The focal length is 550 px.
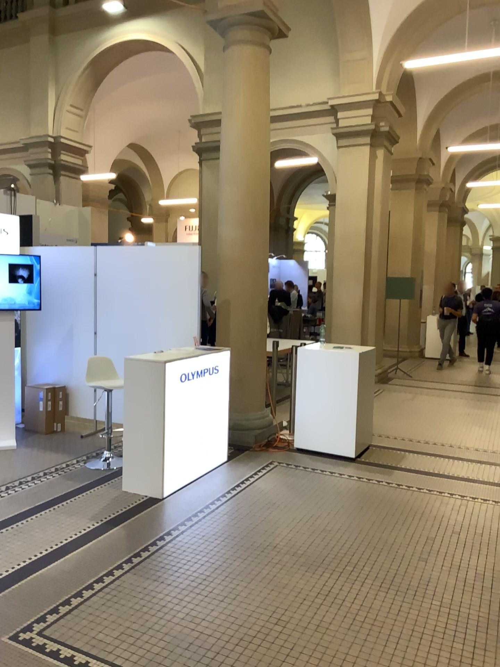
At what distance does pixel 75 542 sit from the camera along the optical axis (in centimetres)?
333

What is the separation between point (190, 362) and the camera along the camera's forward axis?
4.36 m

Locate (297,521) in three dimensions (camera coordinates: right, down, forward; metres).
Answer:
(0.30, 1.26, 3.68)

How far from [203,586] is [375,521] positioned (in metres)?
1.38

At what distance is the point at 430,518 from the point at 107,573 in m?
2.15

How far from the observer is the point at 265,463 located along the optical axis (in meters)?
4.82

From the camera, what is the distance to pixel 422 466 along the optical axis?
15.5 ft

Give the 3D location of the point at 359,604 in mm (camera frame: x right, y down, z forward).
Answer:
(537, 1353, 2750)

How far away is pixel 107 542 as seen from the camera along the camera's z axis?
3.33 metres

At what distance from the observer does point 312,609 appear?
269 cm

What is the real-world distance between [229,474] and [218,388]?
0.73 meters

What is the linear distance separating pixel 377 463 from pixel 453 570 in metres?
1.75

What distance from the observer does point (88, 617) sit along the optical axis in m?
2.57

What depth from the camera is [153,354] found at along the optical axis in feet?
13.8

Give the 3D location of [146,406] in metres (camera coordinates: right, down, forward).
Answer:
(-0.78, 0.55, 4.10)

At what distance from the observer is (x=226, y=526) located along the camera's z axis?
3576 millimetres
